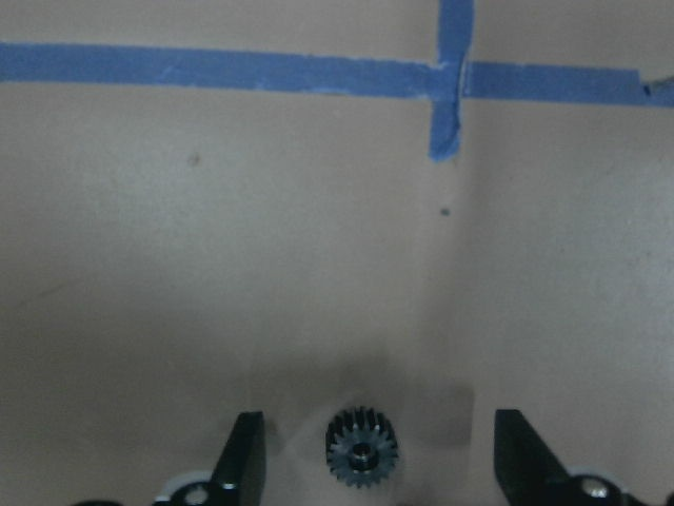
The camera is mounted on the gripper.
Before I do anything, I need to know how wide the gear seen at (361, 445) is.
It's about 2.1 cm across.
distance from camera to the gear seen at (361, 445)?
Around 14.9 cm.
